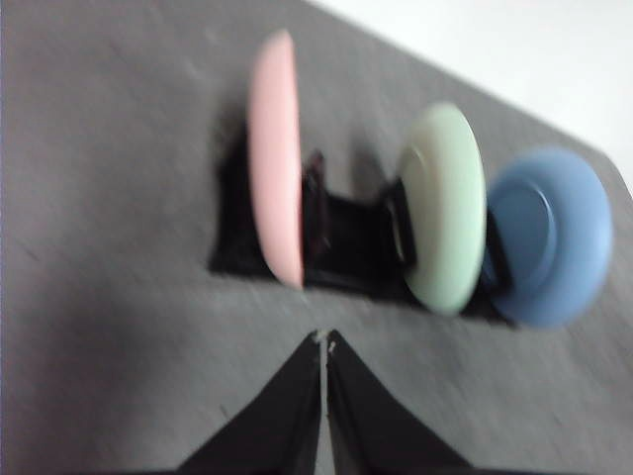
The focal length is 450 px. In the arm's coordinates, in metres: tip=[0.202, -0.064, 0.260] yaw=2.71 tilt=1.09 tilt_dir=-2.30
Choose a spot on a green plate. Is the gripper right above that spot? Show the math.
Green plate: at (440, 165)
Going straight down, the gripper lands: below the image
Gap right in the image ≈ 0.146 m
Gap up in the image ≈ 0.213 m
Image right, in the arm's axes = (cos(yaw), sin(yaw)) = (cos(2.71), sin(2.71)) = (-0.908, 0.418)
Image up, in the arm's axes = (-sin(yaw), cos(yaw)) = (-0.418, -0.908)
Move = gap right × image right + gap up × image up = 0.146 × (-0.908, 0.418) + 0.213 × (-0.418, -0.908) = (-0.222, -0.132) m
New position = tip + move = (0.202, -0.064) + (-0.222, -0.132) = (-0.020, -0.196) m
Distance to move = √((-0.222)² + (-0.132)²) = 0.258 m
Lined up (within 0.02 m)? 0.258 ≥ 0.02, so no
